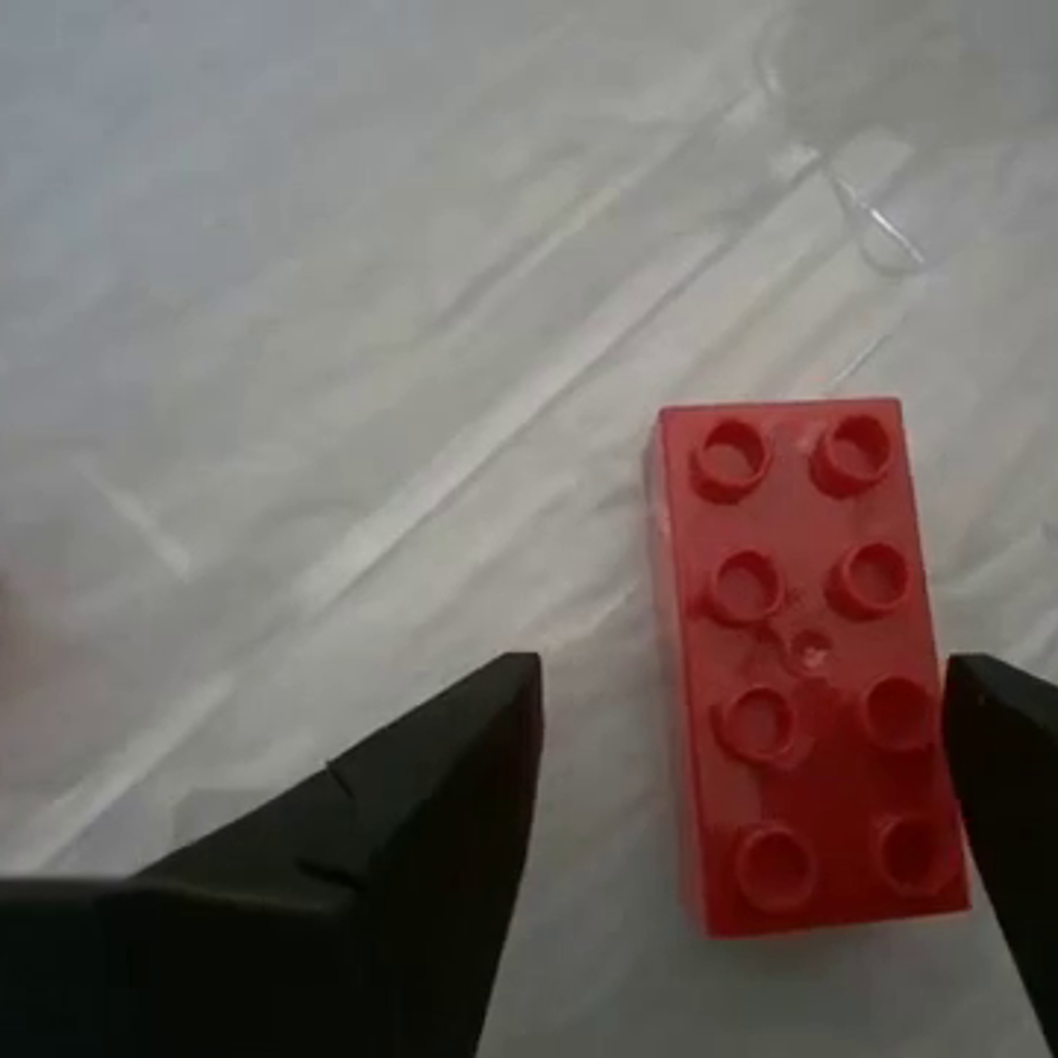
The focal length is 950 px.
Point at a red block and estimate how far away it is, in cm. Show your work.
Location: (827, 847)
Opposite edges: (776, 404), (831, 924)
Span in the image = sqrt((831 - 776)^2 + (924 - 404)^2) = 523 px
Actual span ≈ 6.2 cm
Distance from the camera = focal length * actual span / span in the image = 950 * 6.2 / 523 = 11.3 cm
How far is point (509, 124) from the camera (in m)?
0.15
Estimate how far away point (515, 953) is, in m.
0.12
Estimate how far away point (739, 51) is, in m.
0.16
